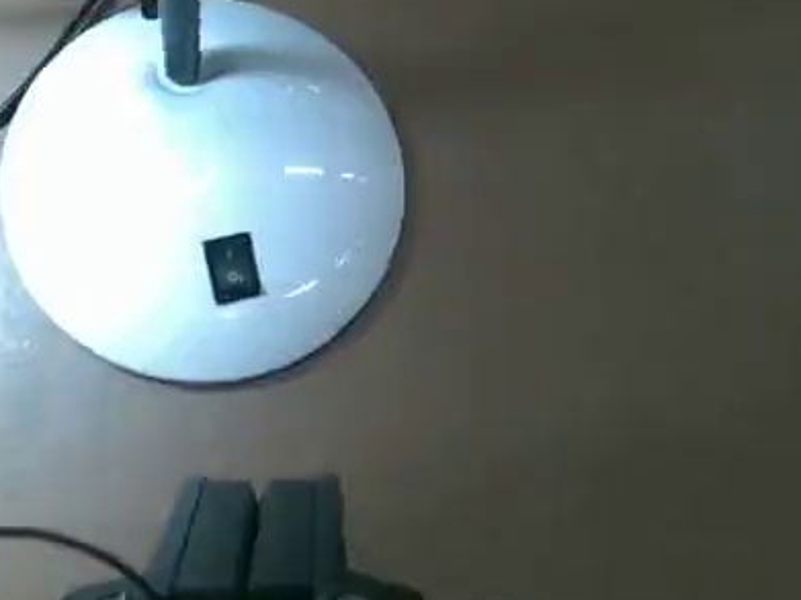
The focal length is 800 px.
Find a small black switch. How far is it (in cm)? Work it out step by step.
Location: (230, 254)
Endpoints: (225, 236), (239, 300)
Size in pixels = √((239 - 225)² + (300 - 236)²) = 66 px
True size ≈ 2.2 cm
Depth = focal length × true size / size in pixels = 800 × 2.2 / 66 = 26.7 cm
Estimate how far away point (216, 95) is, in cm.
27.0
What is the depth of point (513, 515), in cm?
27.3
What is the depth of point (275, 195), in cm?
27.2
